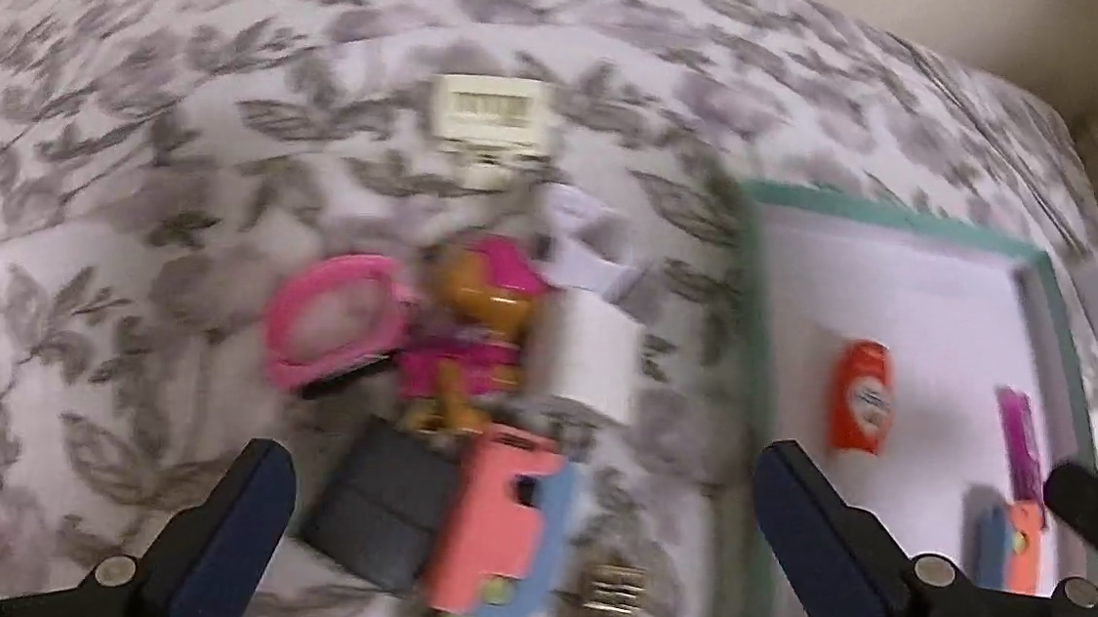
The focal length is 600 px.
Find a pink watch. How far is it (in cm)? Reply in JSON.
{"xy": [291, 370], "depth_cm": 21.2}
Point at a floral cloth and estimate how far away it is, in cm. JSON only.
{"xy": [20, 251], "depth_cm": 23.5}
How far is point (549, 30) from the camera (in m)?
0.328
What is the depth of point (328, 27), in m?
0.325
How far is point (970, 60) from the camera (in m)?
0.414
